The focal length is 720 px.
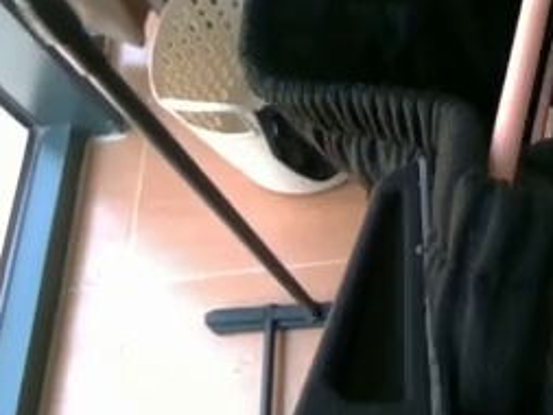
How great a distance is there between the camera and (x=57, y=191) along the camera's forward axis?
1585mm

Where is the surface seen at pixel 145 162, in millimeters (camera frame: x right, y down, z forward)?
(-274, -98, 1627)

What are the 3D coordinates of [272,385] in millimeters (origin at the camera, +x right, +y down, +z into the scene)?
(-3, 313, 1272)

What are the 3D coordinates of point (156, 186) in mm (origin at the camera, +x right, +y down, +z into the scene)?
(-244, -45, 1585)

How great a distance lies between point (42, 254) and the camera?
4.973ft

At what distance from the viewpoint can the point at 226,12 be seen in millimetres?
1400

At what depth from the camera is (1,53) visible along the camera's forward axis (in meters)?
1.485

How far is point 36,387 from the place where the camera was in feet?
4.708

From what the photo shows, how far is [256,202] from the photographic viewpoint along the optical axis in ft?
4.798

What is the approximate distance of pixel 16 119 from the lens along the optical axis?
164.8cm

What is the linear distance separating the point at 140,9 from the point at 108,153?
324mm

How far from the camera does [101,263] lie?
1544 mm

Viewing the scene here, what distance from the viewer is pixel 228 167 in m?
1.531
